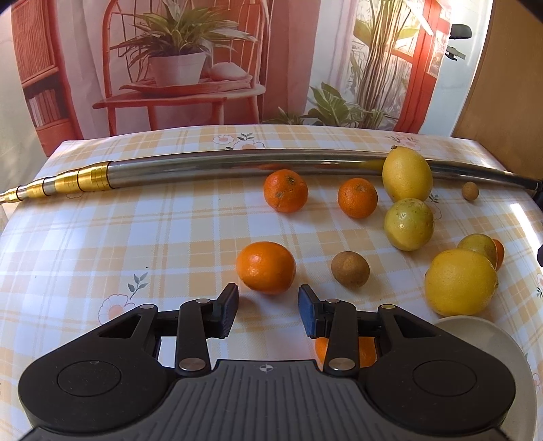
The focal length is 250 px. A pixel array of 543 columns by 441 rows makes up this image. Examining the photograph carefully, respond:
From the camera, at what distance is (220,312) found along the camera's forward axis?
0.101m

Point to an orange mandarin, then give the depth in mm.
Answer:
(265, 267), 146 mm

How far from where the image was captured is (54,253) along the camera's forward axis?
17.3 cm

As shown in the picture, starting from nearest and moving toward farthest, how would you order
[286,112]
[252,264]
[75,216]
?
[252,264], [75,216], [286,112]

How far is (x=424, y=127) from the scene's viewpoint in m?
0.642

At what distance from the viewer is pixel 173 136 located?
31.2cm

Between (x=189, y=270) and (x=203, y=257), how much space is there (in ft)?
0.050

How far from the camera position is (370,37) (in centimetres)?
45.1

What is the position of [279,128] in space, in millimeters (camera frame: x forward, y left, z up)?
(343, -19, 143)

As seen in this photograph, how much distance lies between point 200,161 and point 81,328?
17.9cm

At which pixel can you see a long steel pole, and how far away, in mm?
(244, 165), 237 mm

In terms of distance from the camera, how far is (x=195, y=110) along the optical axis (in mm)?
584

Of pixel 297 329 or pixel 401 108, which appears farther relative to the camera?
pixel 401 108

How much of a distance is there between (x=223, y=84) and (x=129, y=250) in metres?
0.514

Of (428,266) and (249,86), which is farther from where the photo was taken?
(249,86)

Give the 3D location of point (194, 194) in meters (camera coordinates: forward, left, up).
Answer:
(0.231, 0.067, 0.032)

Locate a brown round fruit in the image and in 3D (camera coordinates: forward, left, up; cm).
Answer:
(350, 270), at (16.5, -5.7, -2.8)

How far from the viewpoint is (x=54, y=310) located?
5.51 inches

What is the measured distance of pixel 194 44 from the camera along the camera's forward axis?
0.452 metres

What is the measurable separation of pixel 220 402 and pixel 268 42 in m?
0.635
